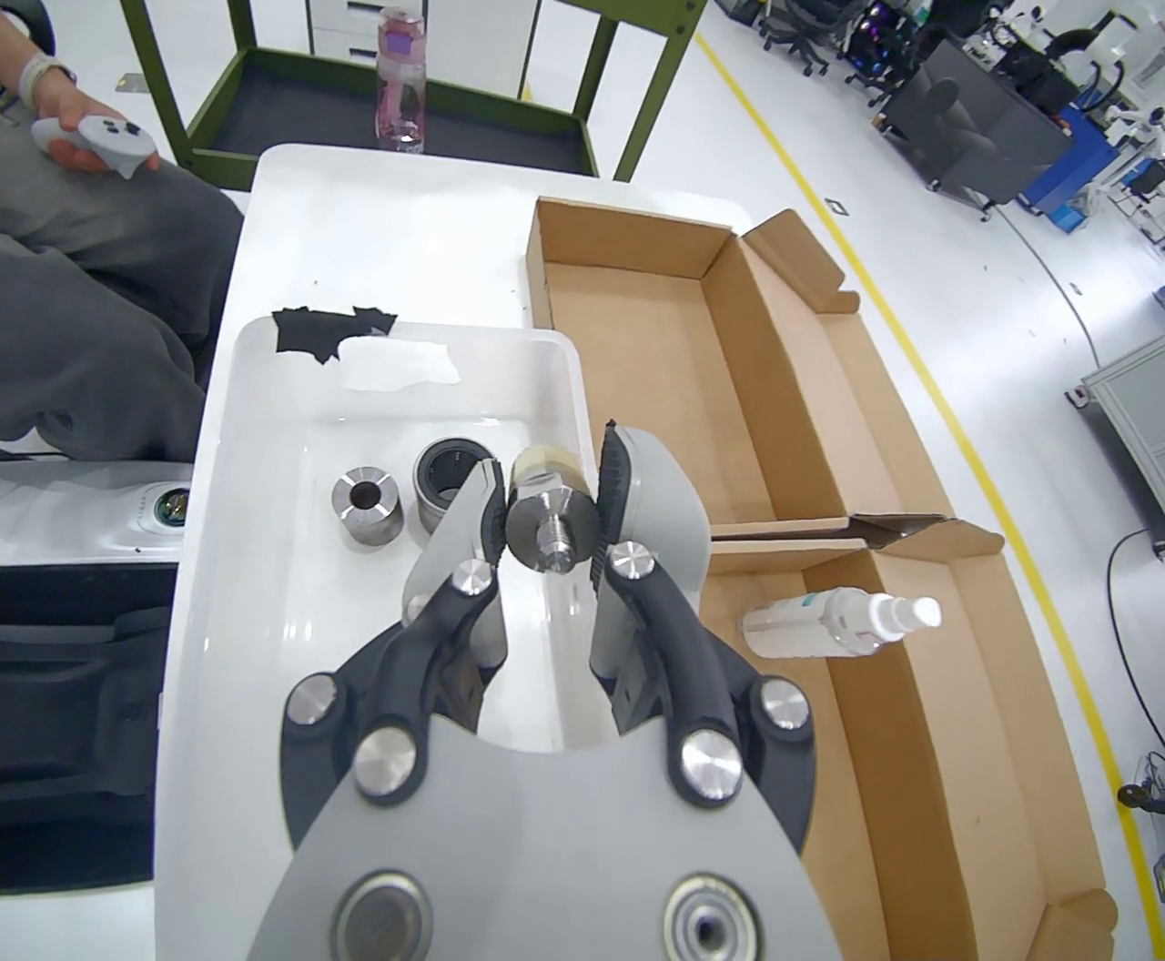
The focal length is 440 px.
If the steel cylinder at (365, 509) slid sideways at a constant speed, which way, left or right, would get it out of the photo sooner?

Left.

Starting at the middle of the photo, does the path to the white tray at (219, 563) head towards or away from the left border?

Towards.

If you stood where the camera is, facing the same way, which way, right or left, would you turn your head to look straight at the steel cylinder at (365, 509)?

Left.

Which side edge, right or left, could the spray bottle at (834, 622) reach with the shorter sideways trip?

Right.

